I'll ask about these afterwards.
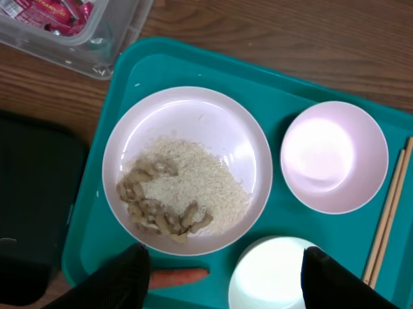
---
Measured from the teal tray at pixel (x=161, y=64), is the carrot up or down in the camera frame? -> down
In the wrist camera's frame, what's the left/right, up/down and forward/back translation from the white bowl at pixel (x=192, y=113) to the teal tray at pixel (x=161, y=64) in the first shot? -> left by 37 mm / up by 58 mm / forward by 2 mm
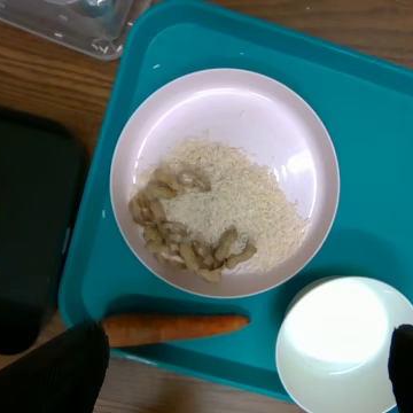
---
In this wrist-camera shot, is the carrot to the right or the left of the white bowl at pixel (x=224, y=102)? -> left
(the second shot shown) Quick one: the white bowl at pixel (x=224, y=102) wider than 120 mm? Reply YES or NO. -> YES
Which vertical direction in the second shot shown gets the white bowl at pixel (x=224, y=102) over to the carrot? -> down
